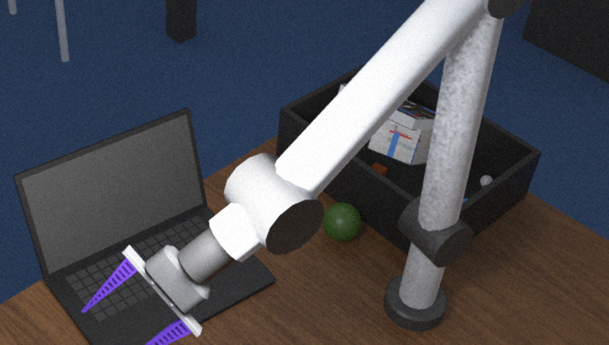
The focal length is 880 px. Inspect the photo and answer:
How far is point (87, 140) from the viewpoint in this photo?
9.458 ft

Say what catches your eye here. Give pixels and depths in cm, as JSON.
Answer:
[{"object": "laptop", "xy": [120, 210], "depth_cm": 149.5}]

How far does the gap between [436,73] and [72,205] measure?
215.8 centimetres

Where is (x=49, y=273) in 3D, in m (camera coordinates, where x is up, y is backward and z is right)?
(-0.166, -1.446, -0.420)

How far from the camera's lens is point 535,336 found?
147.2cm

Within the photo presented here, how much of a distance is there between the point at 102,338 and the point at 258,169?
543 mm

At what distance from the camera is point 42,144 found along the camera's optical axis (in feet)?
9.348

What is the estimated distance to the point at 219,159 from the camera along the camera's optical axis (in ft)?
9.437

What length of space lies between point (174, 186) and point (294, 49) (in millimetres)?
1911

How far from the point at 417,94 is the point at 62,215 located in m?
0.765

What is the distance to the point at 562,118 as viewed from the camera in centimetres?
321.7

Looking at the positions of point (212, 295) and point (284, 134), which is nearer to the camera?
point (212, 295)

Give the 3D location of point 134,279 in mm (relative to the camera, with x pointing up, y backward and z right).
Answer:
(-178, -1466, -284)

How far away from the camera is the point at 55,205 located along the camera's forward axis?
141.3 centimetres

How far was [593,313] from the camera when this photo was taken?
1.522 meters

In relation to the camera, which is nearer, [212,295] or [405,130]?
[212,295]

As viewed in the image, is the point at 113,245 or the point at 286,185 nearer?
the point at 286,185

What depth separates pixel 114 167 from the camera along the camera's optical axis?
1.460 meters
